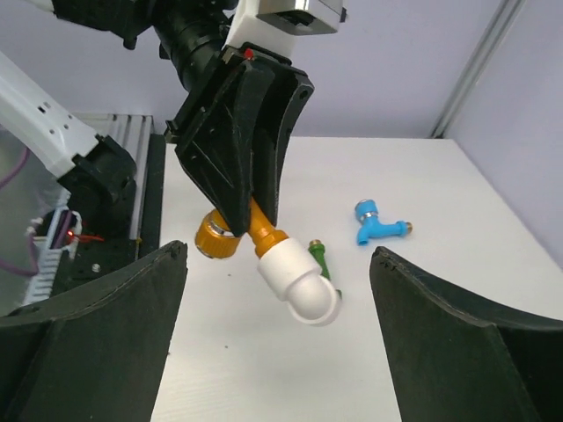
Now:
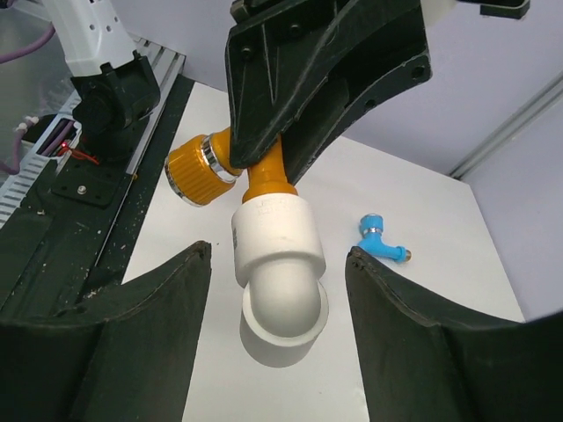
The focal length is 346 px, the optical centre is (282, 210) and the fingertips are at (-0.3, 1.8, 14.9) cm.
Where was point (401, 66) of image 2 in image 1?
[291, 101]
